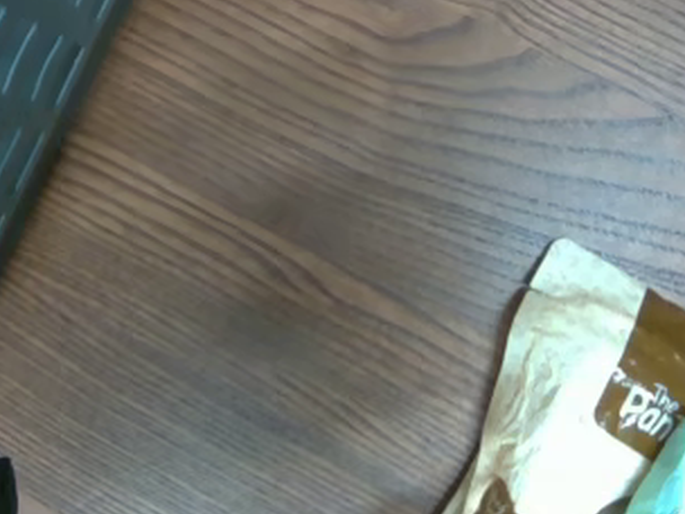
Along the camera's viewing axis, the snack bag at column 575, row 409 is 31 centimetres out.
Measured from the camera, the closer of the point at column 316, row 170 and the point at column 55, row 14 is the point at column 55, row 14.
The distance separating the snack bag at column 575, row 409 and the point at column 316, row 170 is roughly 15 centimetres.
